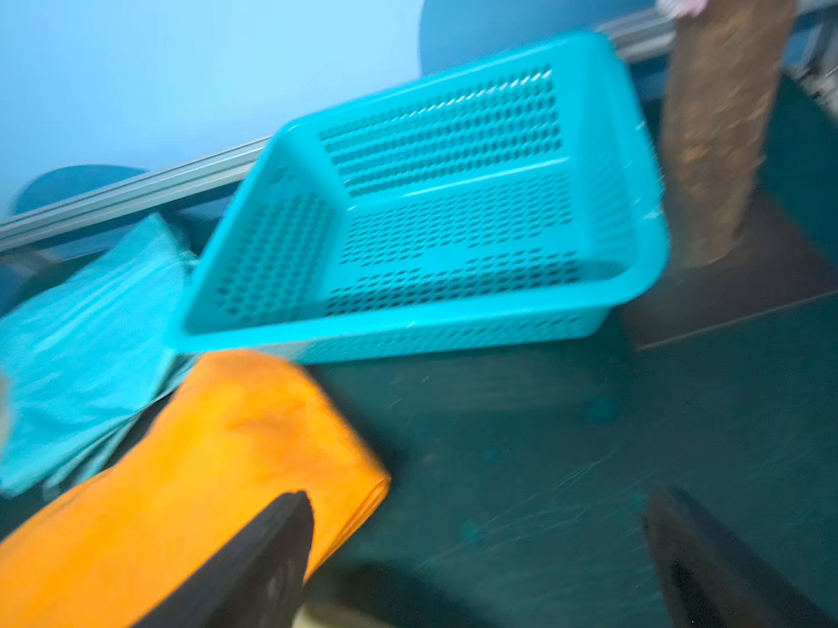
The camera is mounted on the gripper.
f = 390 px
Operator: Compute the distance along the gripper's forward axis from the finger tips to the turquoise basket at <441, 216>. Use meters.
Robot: 0.362
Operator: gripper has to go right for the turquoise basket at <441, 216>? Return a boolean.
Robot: false
